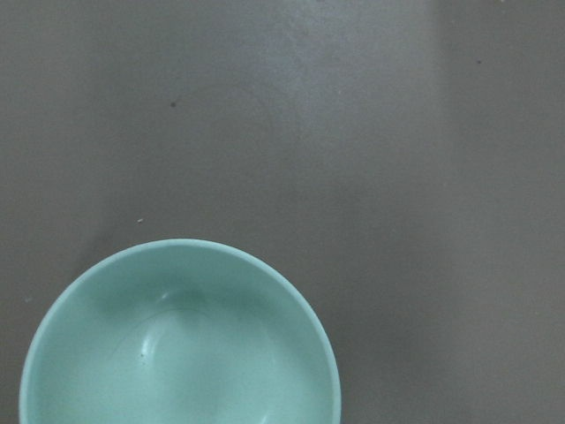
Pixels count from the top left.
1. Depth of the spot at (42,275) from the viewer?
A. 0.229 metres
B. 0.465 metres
A. 0.229 metres
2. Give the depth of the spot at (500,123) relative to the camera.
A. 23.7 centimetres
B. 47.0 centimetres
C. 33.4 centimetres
A. 23.7 centimetres
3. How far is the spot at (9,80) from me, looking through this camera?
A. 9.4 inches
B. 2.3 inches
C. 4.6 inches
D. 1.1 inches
A. 9.4 inches
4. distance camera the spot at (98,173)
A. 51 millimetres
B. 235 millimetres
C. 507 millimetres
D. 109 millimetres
B. 235 millimetres
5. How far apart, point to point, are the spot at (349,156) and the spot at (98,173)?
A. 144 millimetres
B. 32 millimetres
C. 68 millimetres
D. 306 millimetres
A. 144 millimetres
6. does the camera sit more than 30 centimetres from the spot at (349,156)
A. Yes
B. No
B. No
